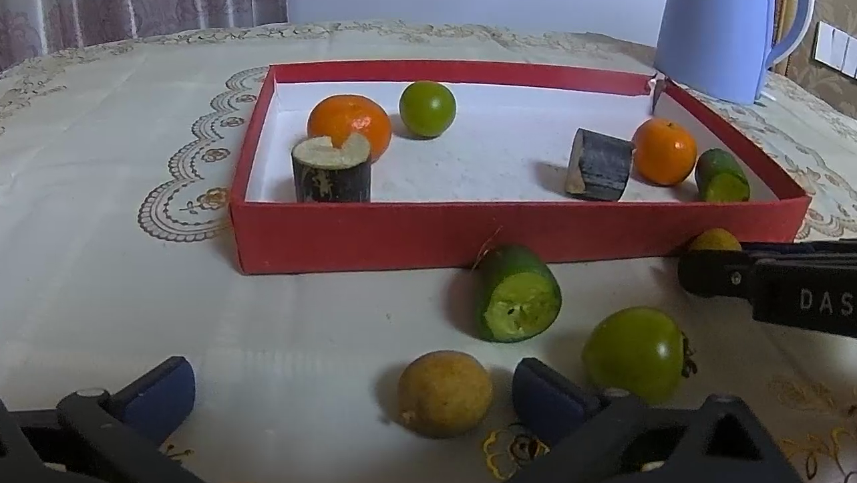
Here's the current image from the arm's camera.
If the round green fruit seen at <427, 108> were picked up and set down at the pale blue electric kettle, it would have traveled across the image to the right.
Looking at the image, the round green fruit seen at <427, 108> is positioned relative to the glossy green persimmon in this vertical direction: up.
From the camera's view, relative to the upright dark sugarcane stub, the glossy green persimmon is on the right.
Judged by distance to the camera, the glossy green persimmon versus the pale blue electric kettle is closer.
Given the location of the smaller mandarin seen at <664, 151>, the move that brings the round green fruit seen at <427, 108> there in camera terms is 138 millimetres to the right, 24 millimetres down and 31 millimetres back.
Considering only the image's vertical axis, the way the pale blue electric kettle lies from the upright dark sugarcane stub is up.
